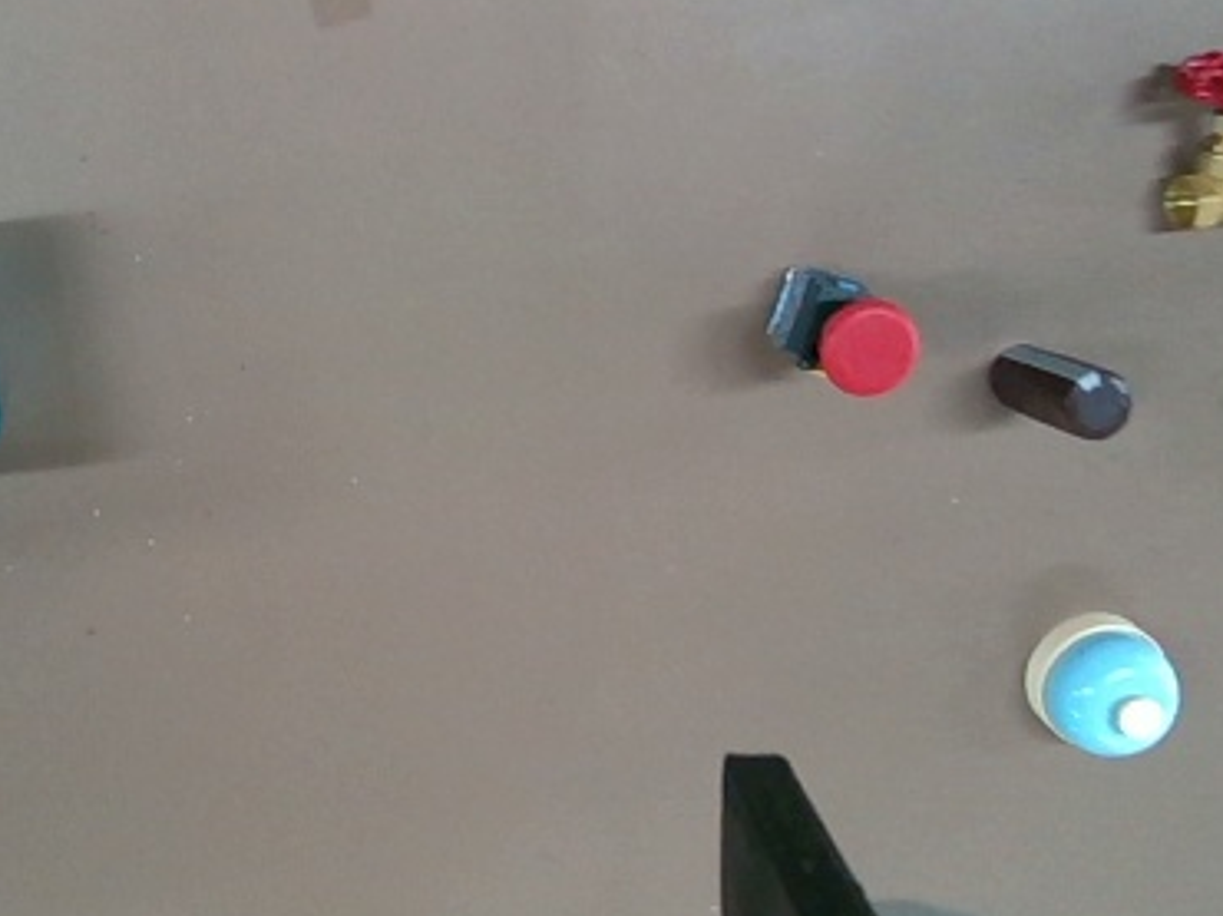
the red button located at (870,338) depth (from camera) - 20 inches
